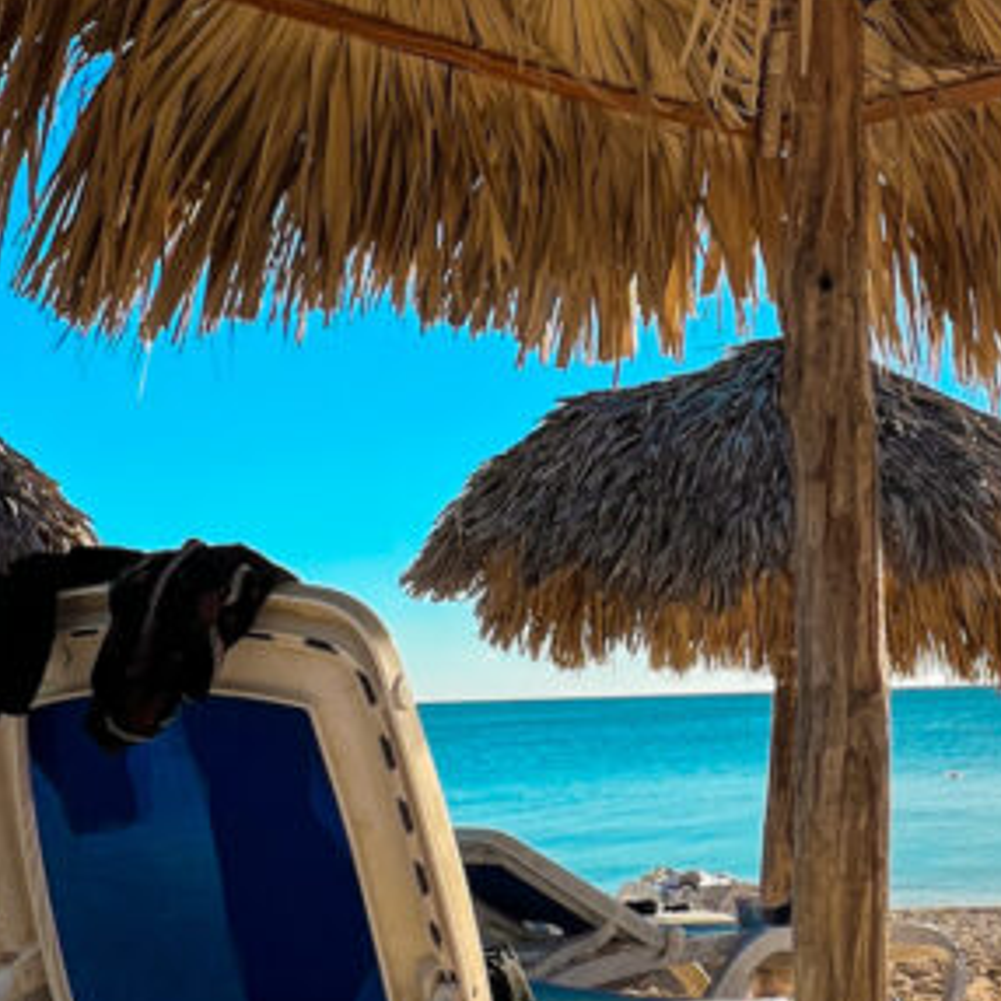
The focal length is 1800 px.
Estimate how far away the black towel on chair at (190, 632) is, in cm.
218.9
